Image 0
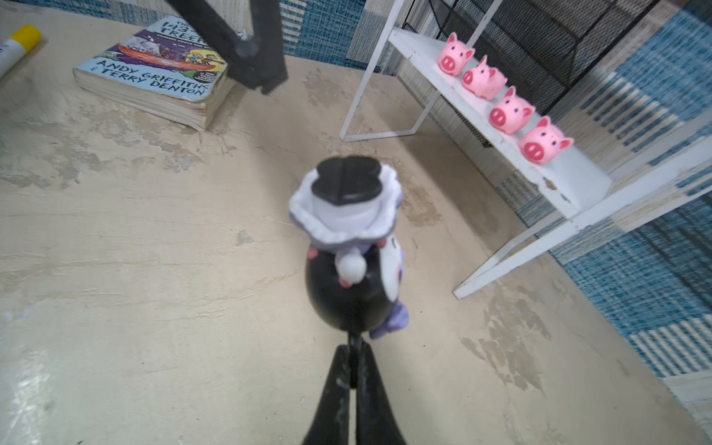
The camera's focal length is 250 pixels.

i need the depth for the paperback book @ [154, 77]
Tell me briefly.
Somewhere near 291 mm.
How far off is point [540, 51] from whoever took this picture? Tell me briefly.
Maybe 463 mm.
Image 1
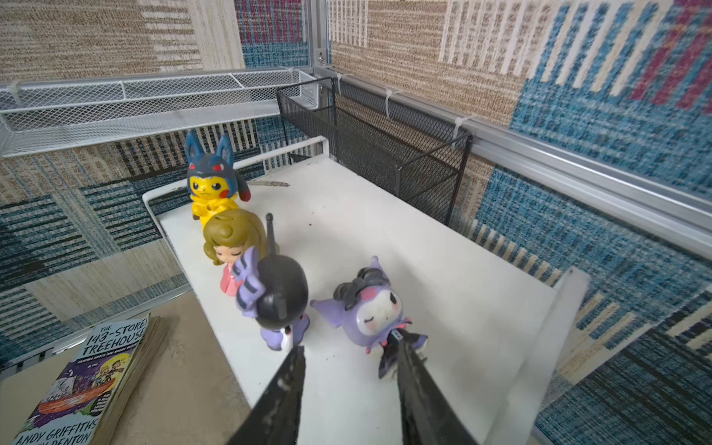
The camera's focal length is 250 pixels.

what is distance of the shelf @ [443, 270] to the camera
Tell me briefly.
Somewhere near 198 mm.
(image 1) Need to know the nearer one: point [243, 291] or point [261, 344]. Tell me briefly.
point [243, 291]
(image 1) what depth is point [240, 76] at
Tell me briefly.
Somewhere near 470 mm.
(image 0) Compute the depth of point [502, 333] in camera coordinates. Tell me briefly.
Approximately 325 mm.
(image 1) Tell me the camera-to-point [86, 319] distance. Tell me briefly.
Maybe 543 mm.
